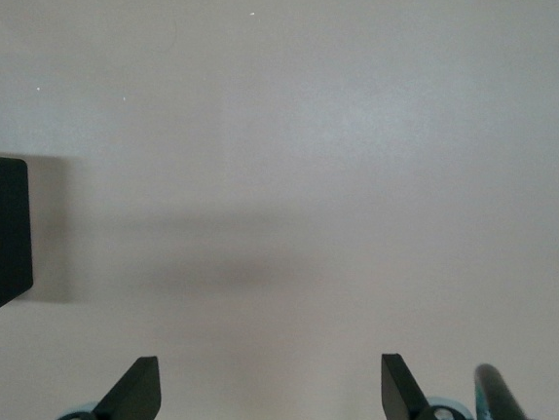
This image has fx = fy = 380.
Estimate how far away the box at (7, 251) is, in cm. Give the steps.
Physical size ≈ 22.4 cm
Endpoints: (7, 158), (7, 303)
Size in the image = 303 - 158 = 145 px
Distance from the camera = focal length · physical size / size in the image = 380 · 22.4 / 145 = 58.7 cm
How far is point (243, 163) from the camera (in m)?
0.62
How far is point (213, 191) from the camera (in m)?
0.62
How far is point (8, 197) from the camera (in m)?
0.57
